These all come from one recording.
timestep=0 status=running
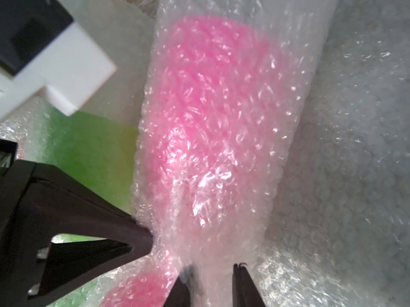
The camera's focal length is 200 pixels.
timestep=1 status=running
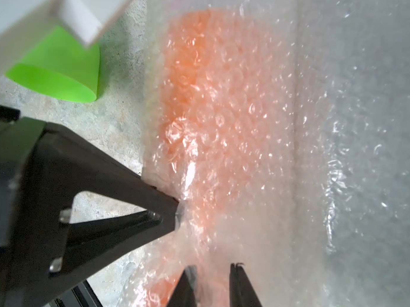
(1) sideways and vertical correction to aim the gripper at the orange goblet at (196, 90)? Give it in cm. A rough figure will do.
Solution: 1 cm to the left, 7 cm up
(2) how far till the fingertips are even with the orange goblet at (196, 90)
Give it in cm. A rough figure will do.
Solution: approx. 5 cm
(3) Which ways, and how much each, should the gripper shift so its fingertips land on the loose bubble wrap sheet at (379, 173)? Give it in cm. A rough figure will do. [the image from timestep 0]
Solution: 11 cm to the right, 3 cm up, 5 cm forward
